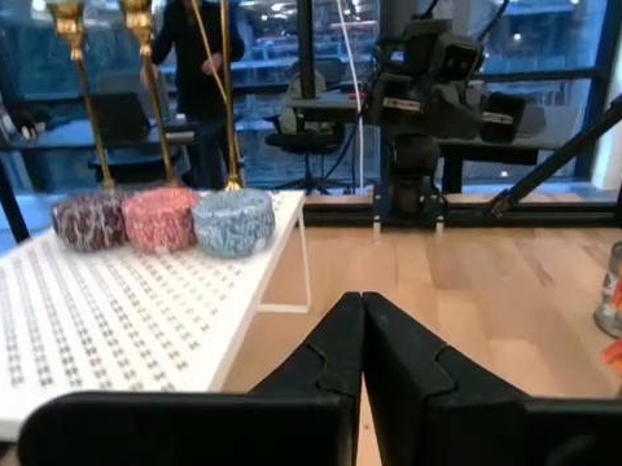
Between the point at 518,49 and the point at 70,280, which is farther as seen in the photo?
the point at 518,49

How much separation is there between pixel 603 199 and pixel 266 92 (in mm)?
3029

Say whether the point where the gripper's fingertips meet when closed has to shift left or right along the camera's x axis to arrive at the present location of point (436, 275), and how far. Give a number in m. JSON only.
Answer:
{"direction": "right", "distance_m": 0.162}

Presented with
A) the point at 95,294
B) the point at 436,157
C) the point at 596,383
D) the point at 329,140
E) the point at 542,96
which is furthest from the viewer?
the point at 542,96

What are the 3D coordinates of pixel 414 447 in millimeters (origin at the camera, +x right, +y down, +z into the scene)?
(16, 33, 63)

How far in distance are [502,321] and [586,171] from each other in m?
3.244

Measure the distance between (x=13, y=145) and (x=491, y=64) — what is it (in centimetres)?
323.3

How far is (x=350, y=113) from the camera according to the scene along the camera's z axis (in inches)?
48.14

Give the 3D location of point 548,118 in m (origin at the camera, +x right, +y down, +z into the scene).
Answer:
(0.716, -0.345, 1.241)

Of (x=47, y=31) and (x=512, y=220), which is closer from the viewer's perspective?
(x=512, y=220)

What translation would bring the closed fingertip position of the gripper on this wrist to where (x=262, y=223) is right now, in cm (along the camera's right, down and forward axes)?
(-4.9, -2.7, 20.7)

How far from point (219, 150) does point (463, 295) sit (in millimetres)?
1892

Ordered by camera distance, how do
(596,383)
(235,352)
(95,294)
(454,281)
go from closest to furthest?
(235,352), (95,294), (596,383), (454,281)

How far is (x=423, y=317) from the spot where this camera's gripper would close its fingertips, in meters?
0.411

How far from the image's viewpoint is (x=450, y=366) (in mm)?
65

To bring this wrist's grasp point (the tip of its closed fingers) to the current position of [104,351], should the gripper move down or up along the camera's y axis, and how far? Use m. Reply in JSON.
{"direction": "down", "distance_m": 0.044}

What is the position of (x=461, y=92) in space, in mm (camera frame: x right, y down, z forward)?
(181, -168, 498)

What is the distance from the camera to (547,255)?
0.613m

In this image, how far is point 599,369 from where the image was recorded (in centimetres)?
39.8

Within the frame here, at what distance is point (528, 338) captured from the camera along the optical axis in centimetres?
44.7

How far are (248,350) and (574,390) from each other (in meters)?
0.323

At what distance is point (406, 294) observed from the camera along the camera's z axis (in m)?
0.540

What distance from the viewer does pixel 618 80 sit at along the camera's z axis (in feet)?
9.873

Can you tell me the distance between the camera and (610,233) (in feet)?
2.198

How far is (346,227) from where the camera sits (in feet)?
2.480

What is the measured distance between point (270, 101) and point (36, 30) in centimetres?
189.3
